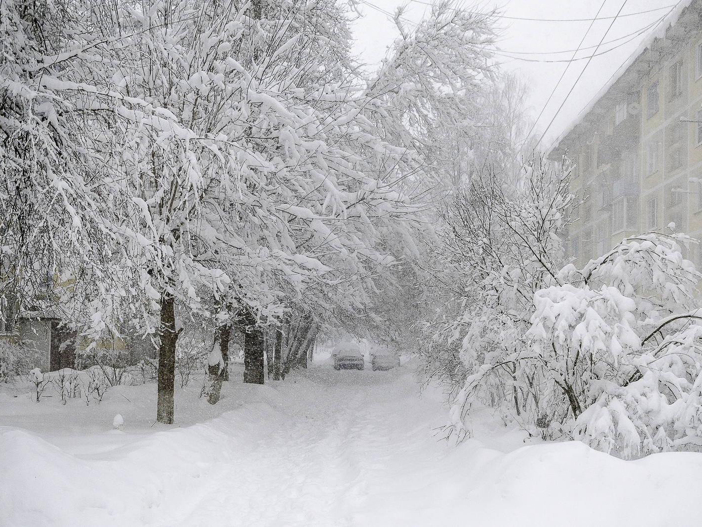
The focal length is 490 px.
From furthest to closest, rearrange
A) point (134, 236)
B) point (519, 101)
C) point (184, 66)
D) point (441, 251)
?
1. point (519, 101)
2. point (441, 251)
3. point (184, 66)
4. point (134, 236)

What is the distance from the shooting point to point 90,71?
5.94 m

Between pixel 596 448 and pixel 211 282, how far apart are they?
17.4ft

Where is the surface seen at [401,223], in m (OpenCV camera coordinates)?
(1.02, -0.79, 9.92)

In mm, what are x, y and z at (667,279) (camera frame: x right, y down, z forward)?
(3575, 183, 5650)

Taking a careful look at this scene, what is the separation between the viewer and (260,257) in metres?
7.80

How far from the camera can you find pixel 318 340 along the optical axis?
2890cm

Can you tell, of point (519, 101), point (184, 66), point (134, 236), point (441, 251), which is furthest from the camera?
point (519, 101)

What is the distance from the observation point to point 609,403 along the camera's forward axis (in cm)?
496

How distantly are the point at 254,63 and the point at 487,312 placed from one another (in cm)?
506

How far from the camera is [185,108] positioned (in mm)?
7526

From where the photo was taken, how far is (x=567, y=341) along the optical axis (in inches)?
208

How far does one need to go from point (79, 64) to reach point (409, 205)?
5.60 meters

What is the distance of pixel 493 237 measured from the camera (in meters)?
8.91

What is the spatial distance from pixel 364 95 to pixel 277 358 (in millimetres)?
13737

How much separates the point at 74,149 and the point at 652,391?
631 centimetres

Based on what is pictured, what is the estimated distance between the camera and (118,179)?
522 cm

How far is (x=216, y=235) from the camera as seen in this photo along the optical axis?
7762 mm

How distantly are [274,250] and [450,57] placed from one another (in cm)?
575

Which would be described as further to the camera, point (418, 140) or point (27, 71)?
point (418, 140)

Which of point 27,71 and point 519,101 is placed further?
point 519,101

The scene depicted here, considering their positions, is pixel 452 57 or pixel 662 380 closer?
pixel 662 380

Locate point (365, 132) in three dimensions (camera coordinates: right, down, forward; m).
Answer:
(0.30, -2.69, 10.13)
